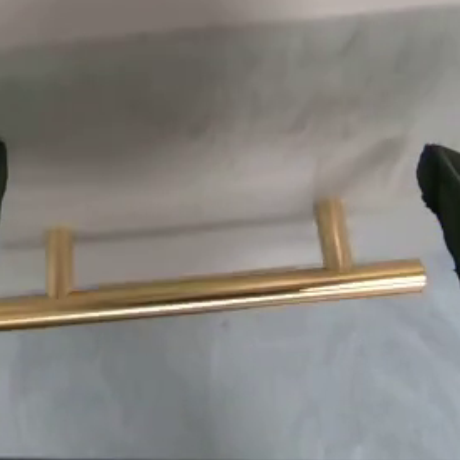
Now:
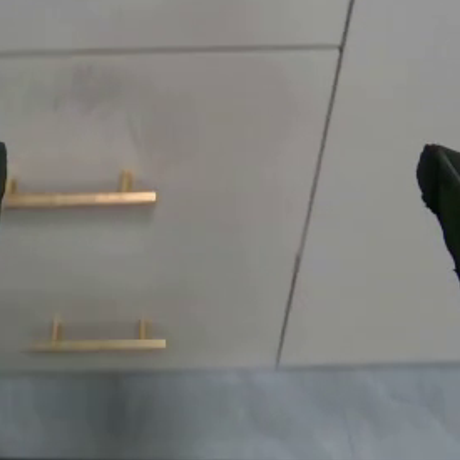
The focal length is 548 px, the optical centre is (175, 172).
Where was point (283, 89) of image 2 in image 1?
out of view
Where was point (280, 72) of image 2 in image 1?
out of view
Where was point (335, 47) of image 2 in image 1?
out of view
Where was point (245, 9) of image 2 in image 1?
out of view
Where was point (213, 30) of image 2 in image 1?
out of view
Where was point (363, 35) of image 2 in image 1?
out of view
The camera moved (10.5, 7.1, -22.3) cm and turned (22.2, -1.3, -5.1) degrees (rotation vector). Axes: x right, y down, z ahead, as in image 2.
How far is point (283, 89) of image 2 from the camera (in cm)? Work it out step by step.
Match in image 1: out of view, so can't triangulate
Depth by eye ≈ 37.4 cm
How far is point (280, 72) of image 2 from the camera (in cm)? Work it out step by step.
Match in image 1: out of view, so can't triangulate
Depth by eye ≈ 36.5 cm
